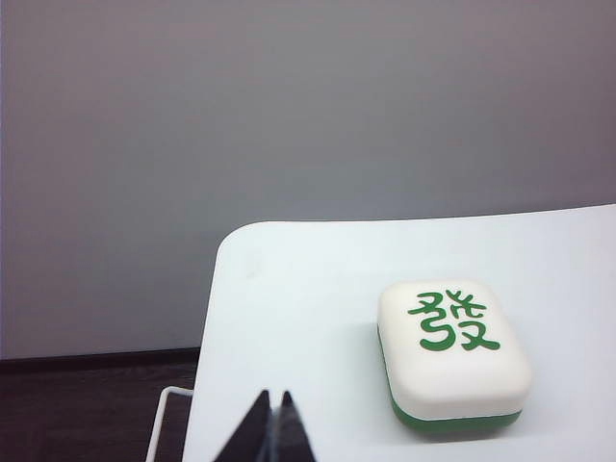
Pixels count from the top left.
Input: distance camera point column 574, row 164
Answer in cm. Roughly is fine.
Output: Roughly 84 centimetres
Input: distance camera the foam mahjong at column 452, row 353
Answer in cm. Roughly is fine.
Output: Roughly 26 centimetres
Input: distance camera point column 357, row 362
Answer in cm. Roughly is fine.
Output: Roughly 34 centimetres
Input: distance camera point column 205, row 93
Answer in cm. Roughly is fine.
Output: Roughly 72 centimetres
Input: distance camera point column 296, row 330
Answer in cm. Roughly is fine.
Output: Roughly 37 centimetres
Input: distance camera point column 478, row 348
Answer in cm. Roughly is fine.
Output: Roughly 27 centimetres
